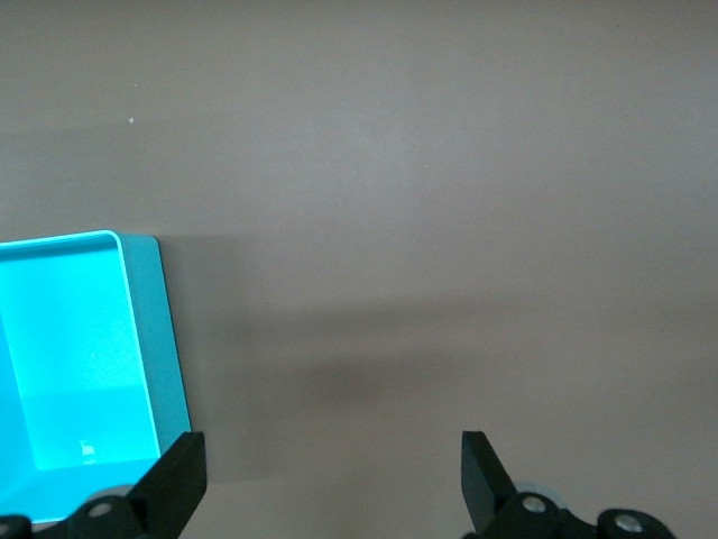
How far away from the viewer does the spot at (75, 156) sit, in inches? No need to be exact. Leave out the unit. 21
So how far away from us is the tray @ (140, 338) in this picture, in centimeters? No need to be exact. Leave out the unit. 48
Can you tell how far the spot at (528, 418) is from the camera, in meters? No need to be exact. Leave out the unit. 0.59
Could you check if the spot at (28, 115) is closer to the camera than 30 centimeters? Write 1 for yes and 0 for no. 0
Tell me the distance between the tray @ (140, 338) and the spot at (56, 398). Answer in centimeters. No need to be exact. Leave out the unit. 22
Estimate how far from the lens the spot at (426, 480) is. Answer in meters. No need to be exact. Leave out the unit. 0.60
